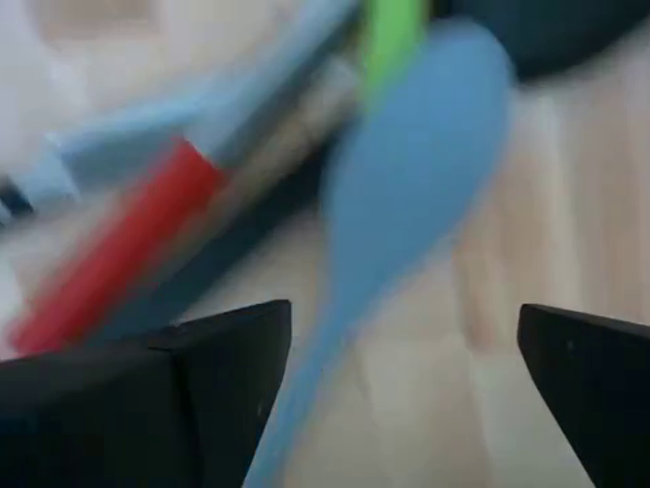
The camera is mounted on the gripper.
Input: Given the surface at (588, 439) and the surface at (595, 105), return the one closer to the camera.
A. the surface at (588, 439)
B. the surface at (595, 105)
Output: A
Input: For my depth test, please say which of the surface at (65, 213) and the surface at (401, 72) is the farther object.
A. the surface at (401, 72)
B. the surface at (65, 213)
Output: B
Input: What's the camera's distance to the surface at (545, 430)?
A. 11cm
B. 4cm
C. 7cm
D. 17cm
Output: D
